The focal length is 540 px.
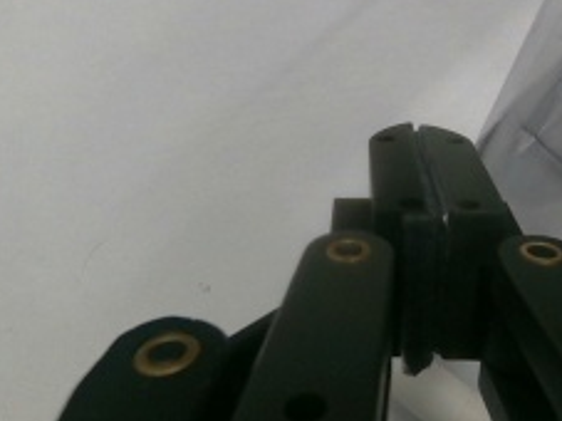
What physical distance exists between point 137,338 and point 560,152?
0.416ft

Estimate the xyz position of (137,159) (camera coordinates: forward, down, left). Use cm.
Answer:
(16.3, -1.4, 4.0)

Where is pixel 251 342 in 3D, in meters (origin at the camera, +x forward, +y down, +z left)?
(0.075, 0.018, 0.004)

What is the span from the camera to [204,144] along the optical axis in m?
0.161

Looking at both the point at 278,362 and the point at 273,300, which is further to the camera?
the point at 273,300

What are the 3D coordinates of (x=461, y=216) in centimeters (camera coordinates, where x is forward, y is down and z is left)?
(8.4, 0.1, -2.9)

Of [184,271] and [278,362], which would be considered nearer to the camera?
[278,362]

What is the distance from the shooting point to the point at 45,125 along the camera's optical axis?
17.3 cm

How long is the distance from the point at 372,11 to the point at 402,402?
4.56 inches

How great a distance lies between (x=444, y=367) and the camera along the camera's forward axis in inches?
5.08

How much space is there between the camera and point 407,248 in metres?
0.086

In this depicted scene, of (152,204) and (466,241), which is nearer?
(466,241)

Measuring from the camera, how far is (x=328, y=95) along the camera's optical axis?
6.27 inches

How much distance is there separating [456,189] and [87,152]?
0.115 metres

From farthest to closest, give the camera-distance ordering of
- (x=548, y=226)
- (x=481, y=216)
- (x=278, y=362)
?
(x=548, y=226) → (x=481, y=216) → (x=278, y=362)

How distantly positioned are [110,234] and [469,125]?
0.105 metres

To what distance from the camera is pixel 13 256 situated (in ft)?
0.527

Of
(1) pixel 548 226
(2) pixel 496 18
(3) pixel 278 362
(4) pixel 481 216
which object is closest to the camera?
(3) pixel 278 362

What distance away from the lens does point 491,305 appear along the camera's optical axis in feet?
0.267

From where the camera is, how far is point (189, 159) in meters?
0.161

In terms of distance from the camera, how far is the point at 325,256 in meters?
0.081

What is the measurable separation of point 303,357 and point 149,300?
0.095 meters

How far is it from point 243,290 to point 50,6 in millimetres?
114
